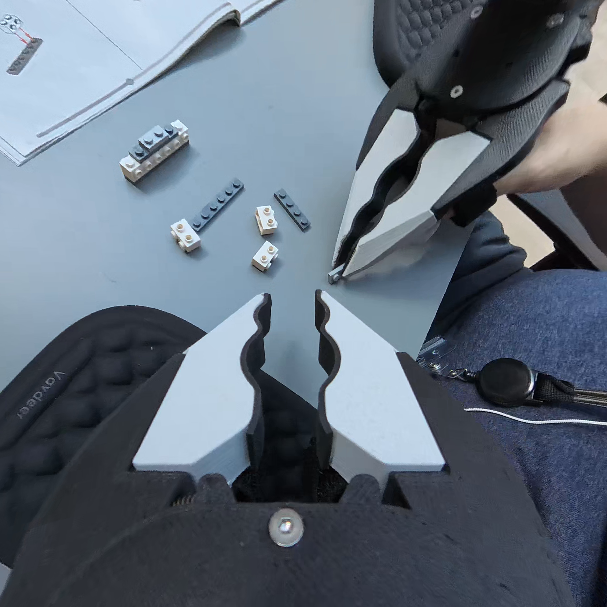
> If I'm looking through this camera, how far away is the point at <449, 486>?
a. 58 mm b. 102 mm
a. 58 mm
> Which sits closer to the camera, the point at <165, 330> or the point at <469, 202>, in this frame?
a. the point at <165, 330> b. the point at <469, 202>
a. the point at <165, 330>
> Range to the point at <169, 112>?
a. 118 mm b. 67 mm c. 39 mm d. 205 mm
d. 205 mm
